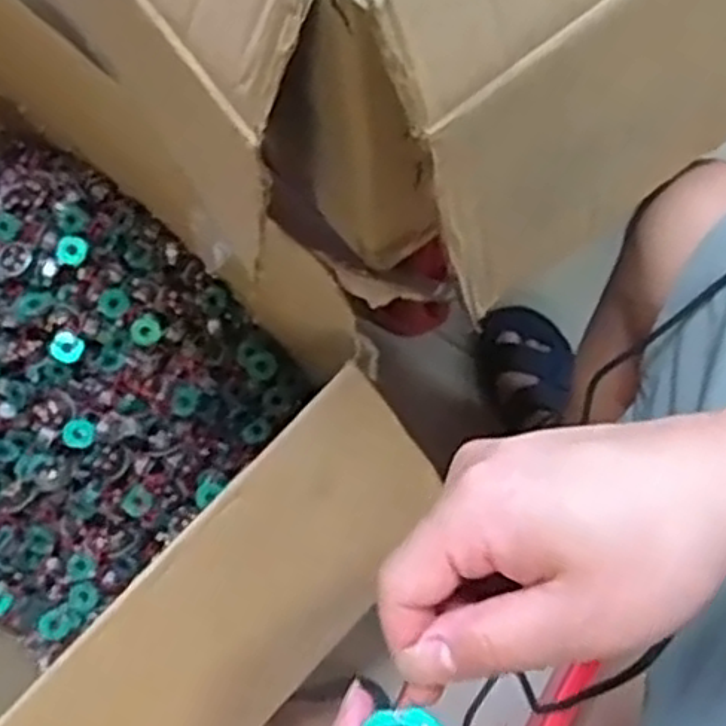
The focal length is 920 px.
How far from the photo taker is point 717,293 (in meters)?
0.60

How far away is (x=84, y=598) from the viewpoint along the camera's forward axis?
3.490 ft

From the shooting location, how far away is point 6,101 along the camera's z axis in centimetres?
115.7

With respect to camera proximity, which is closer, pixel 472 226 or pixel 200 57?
pixel 200 57

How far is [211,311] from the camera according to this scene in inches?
42.27

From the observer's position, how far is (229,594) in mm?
689

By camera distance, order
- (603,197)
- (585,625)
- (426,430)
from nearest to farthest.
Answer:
1. (585,625)
2. (603,197)
3. (426,430)

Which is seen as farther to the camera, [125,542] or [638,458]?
[125,542]

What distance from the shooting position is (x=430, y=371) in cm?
112.6

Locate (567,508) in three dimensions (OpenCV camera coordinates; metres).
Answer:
(0.063, 0.044, 0.280)

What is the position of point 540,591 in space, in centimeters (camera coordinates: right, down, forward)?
(5.5, 7.0, 28.1)

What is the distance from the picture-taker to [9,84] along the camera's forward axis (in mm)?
1108

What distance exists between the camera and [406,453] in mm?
705

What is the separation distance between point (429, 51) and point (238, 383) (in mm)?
697

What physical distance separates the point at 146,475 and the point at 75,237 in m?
0.28

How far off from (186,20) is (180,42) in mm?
15

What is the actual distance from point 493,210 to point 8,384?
0.73 meters

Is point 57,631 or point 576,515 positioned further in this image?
point 57,631

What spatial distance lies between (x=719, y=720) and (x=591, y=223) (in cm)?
32.6

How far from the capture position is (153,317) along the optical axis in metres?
1.06

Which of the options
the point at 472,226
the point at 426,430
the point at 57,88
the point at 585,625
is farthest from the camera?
the point at 426,430

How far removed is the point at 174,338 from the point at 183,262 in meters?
0.09

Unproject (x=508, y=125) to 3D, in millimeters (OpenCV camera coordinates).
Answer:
(74, -121, 471)
